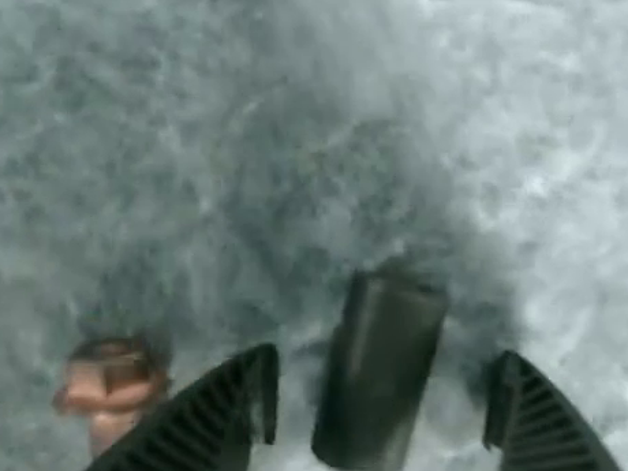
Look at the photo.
Along the viewing direction, how far away is the point at column 590, row 55?
[1] 20 inches [2] 2 inches [3] 10 inches [4] 5 inches
Answer:
4
How far would I have to move to get from the sleeve at column 380, row 392 to the bolt at column 108, row 387 in a straight line?
[1] 2 inches [2] 1 inch
Answer:
1
Camera-to-point at column 500, row 145 range?
[1] 5 inches [2] 9 inches [3] 17 inches
Answer:
1
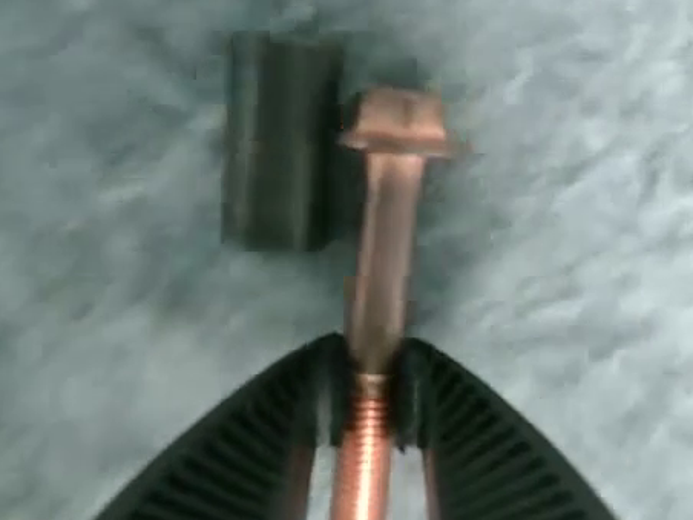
Along the viewing direction, how far away is the sleeve at column 281, row 143?
[1] 20 inches [2] 4 inches [3] 41 inches [4] 9 inches
Answer:
2
How far would I have to move to get from the point at column 267, row 272 to the sleeve at column 281, row 143 in a straight line? No need to be exact.
Answer:
1 inch
Camera-to-point at column 94, row 137 range?
[1] 3 inches [2] 5 inches
Answer:
2
